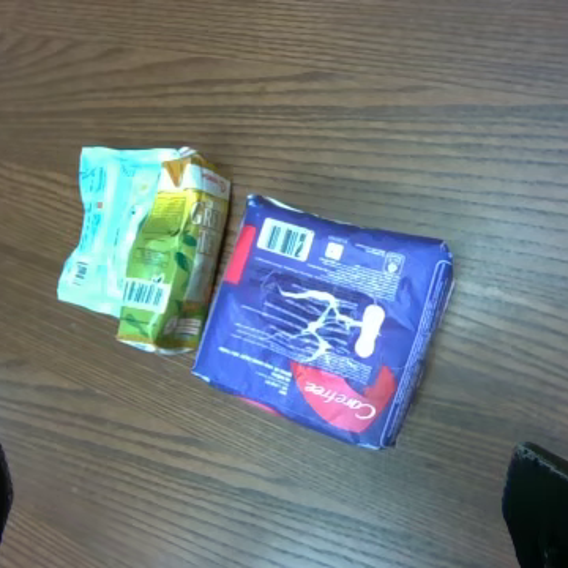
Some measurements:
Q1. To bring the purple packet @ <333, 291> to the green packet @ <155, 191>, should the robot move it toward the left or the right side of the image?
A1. Left

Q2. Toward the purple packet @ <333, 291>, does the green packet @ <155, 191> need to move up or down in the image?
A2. Down

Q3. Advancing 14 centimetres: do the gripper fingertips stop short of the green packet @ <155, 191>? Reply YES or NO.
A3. YES

